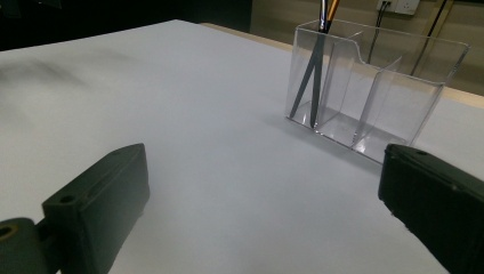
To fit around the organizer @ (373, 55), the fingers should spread 12 centimetres.
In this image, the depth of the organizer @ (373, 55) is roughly 24 centimetres.
